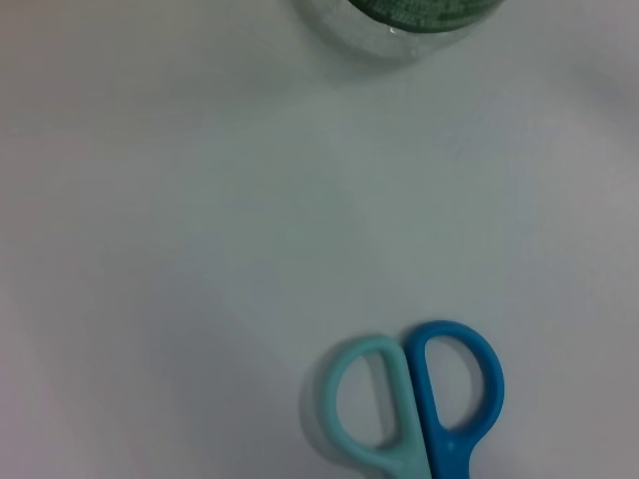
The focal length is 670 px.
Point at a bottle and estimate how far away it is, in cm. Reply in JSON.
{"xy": [395, 3], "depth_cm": 16.3}
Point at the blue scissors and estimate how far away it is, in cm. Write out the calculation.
Location: (429, 450)
Edge pixels: (319, 400), (502, 400)
Size in pixels = 502 - 319 = 183 px
Physical size ≈ 5.2 cm
Distance from the camera = focal length * physical size / size in pixels = 670 * 5.2 / 183 = 19.0 cm
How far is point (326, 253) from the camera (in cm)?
19.3
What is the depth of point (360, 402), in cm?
18.9
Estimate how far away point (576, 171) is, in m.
0.21
